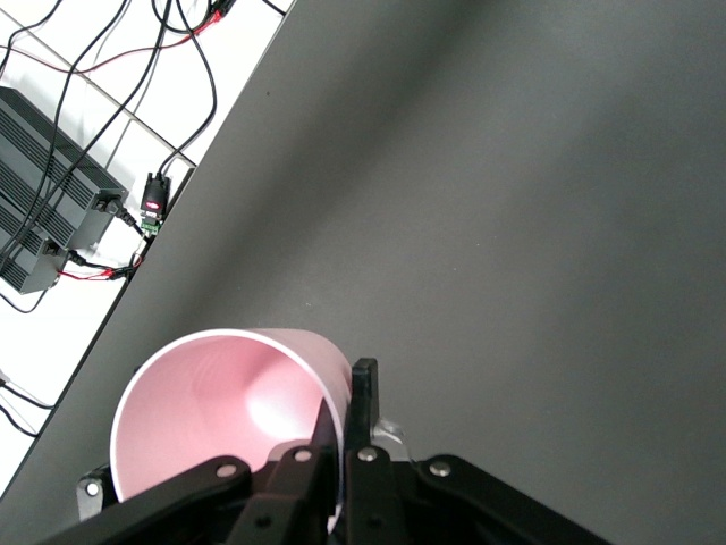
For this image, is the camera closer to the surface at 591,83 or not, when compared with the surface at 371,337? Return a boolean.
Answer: True
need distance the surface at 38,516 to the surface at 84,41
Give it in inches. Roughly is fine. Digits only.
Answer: 33
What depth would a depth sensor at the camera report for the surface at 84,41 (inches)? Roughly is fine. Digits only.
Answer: 25
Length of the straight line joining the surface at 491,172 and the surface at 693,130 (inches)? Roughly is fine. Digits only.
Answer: 9
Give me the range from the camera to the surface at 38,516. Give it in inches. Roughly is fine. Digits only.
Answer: 32
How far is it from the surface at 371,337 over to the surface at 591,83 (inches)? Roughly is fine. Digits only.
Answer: 16
